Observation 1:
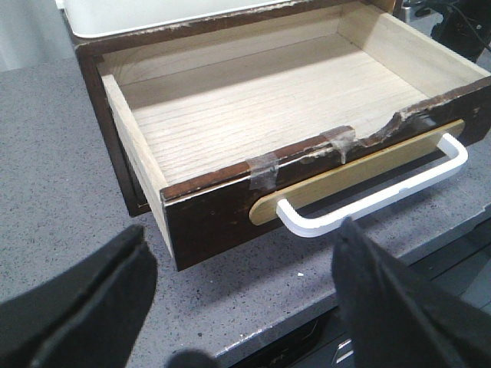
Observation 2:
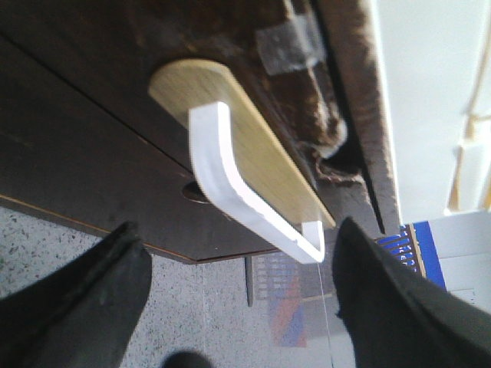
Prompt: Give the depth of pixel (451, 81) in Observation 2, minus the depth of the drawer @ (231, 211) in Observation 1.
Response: -104 mm.

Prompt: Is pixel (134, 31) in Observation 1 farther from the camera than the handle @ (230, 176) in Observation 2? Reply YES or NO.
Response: YES.

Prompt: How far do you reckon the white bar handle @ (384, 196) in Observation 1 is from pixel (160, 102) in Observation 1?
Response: 233 mm.

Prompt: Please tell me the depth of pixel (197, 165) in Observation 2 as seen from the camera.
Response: 129 mm.

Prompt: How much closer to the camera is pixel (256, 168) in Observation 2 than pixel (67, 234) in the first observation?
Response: 245 mm.

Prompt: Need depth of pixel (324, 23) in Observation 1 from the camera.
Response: 469 mm.

